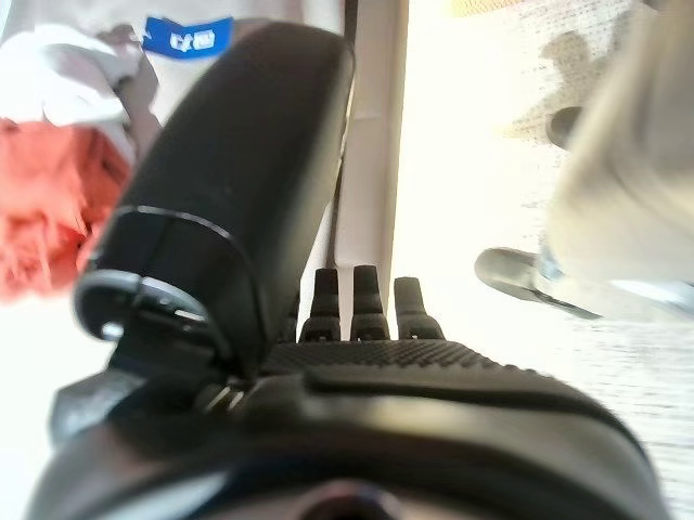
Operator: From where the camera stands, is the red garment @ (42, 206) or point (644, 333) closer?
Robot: The red garment @ (42, 206), by the look of it.
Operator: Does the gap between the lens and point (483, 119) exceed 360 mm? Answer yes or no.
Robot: yes
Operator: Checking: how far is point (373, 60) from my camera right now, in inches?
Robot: Close to 19.3 in.
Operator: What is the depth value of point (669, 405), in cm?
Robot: It's roughly 47.6 cm from the lens.
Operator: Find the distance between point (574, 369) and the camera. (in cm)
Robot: That's 54.1 cm.
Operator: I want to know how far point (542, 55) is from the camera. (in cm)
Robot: 61.3 cm from the camera.
